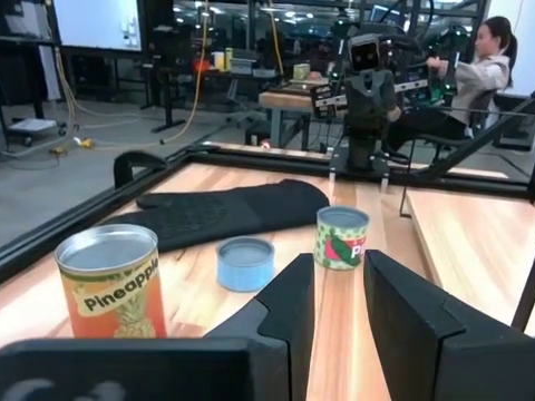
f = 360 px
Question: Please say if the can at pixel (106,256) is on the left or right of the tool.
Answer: Left!

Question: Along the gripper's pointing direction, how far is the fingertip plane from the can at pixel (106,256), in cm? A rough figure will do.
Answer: 13 cm from the fingertips.

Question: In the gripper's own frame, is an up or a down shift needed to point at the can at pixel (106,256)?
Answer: It's down in the gripper's frame.

